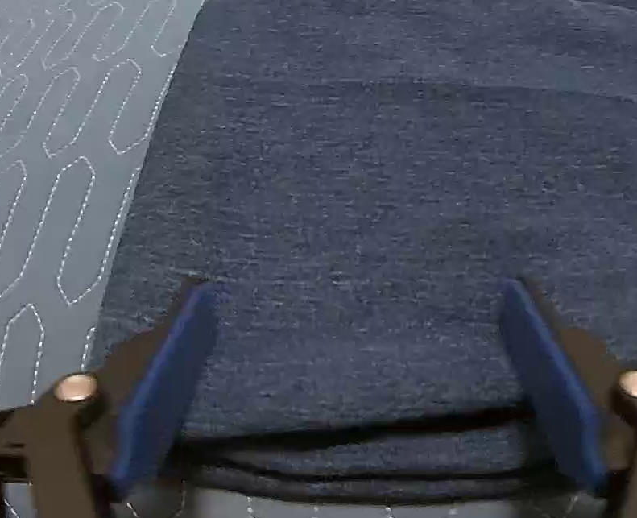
**So how much further back is the blue quilted bed at (40, 52) than the point at (622, 191), then in centimeters? No need to be exact. Digits only.**
9

**Let me check the distance from the blue quilted bed at (40, 52) to the pants at (443, 149). Measure in centimeters. No need to be exact. Digits only.**
23

**i need the depth for the pants at (443, 149)
Measure in centimeters. No need to be exact. Digits only.**
16

